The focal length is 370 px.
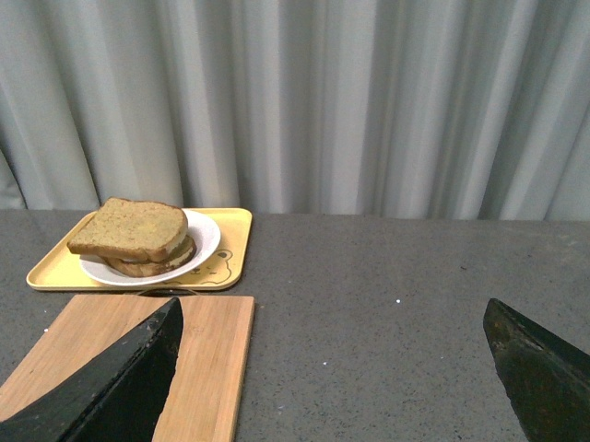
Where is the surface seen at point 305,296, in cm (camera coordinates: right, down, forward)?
(1.4, 9.8, 51.0)

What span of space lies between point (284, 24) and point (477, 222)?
493 millimetres

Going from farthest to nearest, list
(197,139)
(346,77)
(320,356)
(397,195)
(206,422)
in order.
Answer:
1. (397,195)
2. (197,139)
3. (346,77)
4. (320,356)
5. (206,422)

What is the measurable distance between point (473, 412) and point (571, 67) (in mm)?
530

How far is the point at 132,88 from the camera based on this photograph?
59.8 centimetres

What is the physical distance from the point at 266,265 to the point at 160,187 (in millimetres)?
284

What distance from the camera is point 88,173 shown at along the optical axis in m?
0.706

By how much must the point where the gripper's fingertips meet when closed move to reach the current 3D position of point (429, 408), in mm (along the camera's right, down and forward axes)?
(126, 161, 265)

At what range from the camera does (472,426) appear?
13.73 inches

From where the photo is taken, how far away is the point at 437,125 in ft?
2.065

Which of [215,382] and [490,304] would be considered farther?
[215,382]

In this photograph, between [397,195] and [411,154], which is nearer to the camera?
[411,154]

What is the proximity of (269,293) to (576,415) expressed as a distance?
1.503 ft

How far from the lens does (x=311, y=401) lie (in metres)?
0.371

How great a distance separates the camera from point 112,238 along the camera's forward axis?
494 millimetres

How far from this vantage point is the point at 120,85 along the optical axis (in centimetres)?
58.7

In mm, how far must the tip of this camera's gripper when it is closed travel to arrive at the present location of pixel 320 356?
345

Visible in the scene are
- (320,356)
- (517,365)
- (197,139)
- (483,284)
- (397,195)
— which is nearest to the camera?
(517,365)

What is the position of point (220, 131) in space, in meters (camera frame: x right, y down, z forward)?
(-0.133, -0.168, 0.654)

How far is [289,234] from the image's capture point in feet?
2.169

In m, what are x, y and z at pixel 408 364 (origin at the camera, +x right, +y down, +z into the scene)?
(0.127, 0.156, 0.411)

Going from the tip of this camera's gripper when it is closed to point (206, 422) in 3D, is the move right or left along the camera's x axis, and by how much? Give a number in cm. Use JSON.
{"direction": "left", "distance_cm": 9.0}

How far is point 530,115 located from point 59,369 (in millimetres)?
774

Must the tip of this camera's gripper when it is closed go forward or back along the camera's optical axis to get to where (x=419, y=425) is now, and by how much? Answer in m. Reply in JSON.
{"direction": "forward", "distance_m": 0.249}

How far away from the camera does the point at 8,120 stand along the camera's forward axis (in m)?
0.636

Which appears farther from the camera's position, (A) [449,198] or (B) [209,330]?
(A) [449,198]

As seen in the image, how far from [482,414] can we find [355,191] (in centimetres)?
42.8
